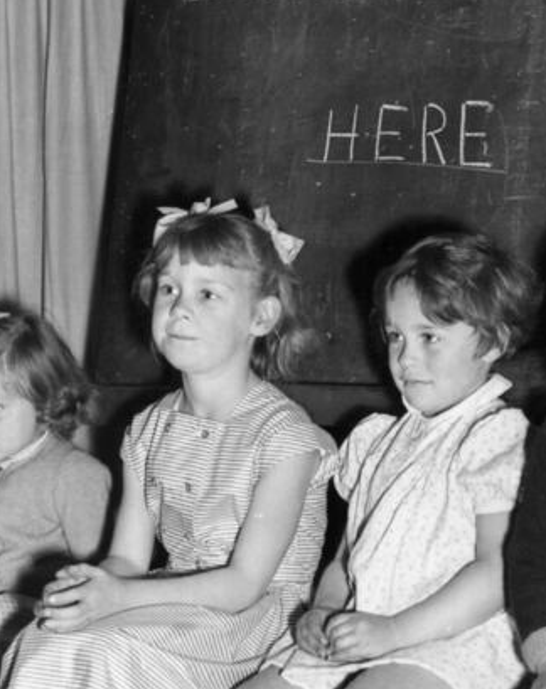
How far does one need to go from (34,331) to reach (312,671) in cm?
102

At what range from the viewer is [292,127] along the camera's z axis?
3.22 m

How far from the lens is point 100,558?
10.4ft

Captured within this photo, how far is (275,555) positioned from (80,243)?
1120 millimetres

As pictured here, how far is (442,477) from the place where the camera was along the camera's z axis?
2748mm

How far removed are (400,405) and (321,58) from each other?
1.98 feet

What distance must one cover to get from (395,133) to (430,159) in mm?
77

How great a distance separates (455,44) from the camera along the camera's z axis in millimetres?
3131

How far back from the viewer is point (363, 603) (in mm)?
2757

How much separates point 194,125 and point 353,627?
1.09 meters

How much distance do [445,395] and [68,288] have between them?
3.88 feet

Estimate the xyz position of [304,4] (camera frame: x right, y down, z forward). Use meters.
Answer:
(0.05, -0.57, 3.25)

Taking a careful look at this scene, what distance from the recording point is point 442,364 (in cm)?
280

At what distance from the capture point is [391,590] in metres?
2.73

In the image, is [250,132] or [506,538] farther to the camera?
[250,132]

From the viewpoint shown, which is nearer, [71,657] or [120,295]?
[71,657]

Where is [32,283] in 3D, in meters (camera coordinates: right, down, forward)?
(-0.47, -0.12, 3.78)

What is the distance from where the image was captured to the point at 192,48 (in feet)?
10.9

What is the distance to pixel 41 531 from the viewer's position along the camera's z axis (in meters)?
3.30

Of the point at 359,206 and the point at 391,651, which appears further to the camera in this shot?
the point at 359,206

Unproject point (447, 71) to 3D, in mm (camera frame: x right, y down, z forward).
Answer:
(286, -446, 3125)
